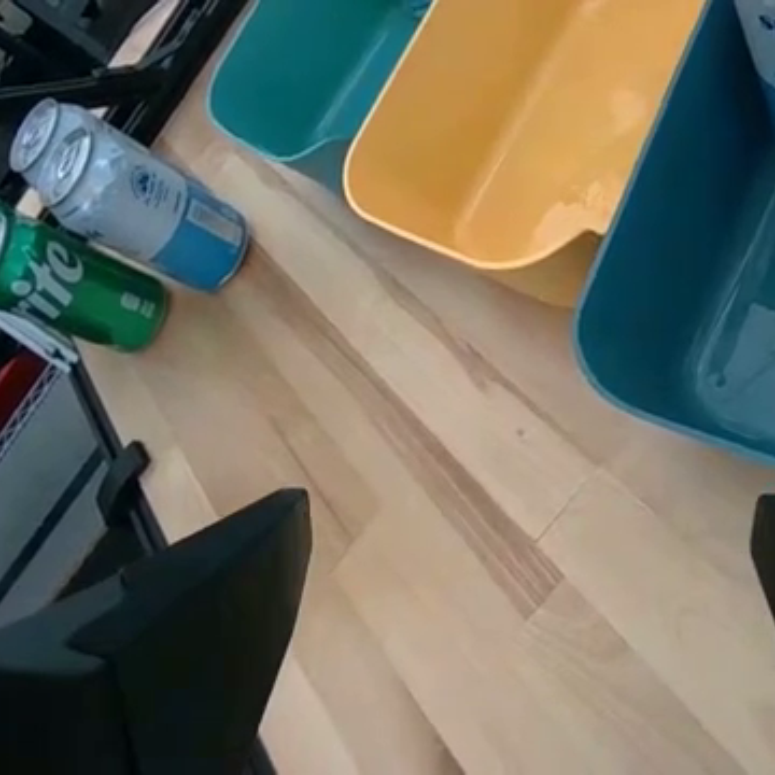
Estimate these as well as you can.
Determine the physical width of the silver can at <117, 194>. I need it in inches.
2.4

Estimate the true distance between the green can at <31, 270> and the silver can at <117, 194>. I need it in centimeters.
8.7

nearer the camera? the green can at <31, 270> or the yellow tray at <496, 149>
yellow tray

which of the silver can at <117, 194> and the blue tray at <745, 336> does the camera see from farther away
silver can

